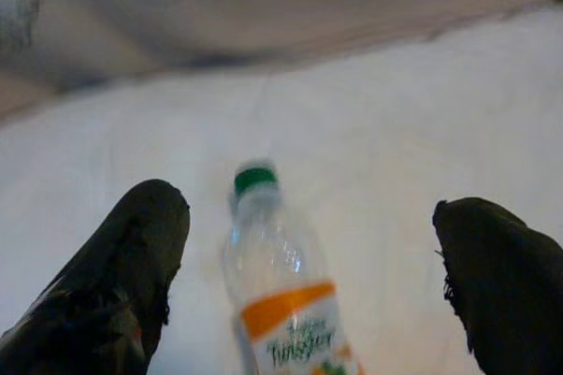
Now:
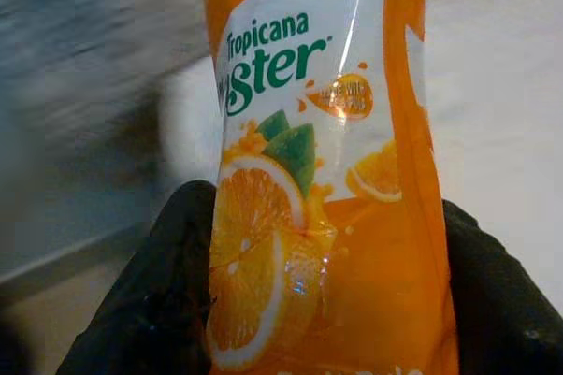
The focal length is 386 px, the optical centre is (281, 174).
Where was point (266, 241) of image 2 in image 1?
out of view
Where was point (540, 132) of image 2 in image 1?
hidden
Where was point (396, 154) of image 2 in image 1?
moved
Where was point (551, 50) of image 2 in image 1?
[367, 170]
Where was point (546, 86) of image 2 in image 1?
[351, 219]
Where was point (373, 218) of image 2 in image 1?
out of view
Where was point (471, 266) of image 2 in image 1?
on the gripper
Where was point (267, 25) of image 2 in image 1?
moved
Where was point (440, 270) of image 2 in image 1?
moved
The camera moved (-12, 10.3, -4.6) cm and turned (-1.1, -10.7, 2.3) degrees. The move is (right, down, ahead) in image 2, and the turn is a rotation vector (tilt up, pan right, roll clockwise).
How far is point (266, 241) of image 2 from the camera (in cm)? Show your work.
Match in image 1: out of view, so can't triangulate
Estimated depth ≈ 6.5 cm
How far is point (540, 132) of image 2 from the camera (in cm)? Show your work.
Match in image 1: hidden, so can't triangulate
Estimated depth ≈ 29.9 cm
